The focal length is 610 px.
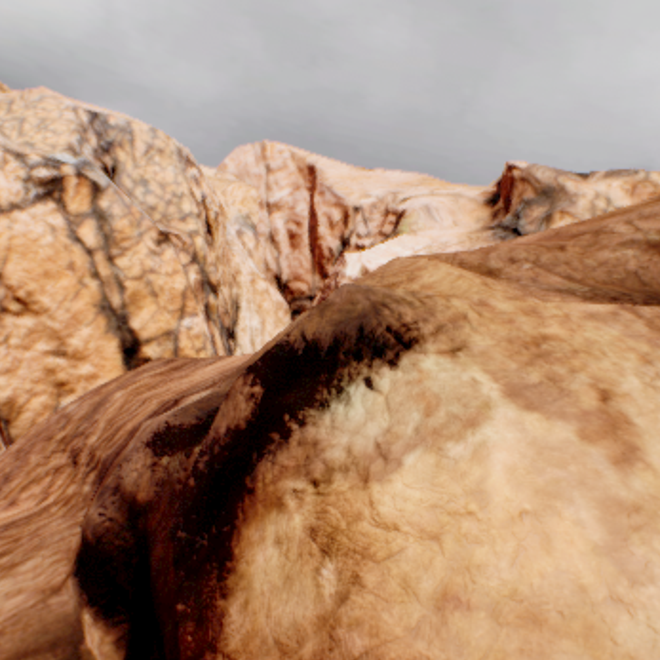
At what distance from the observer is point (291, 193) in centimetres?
4985

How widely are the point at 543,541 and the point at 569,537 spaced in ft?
0.22

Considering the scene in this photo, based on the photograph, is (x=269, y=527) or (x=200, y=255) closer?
(x=269, y=527)

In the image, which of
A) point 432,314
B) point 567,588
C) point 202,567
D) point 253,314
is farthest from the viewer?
point 253,314

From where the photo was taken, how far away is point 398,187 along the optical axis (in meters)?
46.0

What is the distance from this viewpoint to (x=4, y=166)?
27.4 meters

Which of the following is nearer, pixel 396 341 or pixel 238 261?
pixel 396 341

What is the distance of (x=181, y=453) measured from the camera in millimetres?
3925

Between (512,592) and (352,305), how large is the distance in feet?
4.43

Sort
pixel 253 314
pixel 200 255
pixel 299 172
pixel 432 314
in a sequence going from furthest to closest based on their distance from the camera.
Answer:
pixel 299 172
pixel 253 314
pixel 200 255
pixel 432 314

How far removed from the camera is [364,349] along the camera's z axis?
2.27 m

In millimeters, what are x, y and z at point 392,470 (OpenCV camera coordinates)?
(193, 428, 1789)

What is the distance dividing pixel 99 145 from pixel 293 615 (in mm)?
33869

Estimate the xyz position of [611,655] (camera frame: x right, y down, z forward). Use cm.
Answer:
(63, 73, 124)

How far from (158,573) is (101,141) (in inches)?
1268

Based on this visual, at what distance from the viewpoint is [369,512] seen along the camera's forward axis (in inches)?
68.1

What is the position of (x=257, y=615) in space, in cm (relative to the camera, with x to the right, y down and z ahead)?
(-21, 85, 175)

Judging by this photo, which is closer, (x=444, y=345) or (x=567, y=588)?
(x=567, y=588)

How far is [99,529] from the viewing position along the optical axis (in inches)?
191

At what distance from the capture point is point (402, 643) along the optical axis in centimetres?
140

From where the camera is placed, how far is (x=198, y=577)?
2102mm

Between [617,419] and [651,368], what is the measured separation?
48cm

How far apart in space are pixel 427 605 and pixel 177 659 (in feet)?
6.91
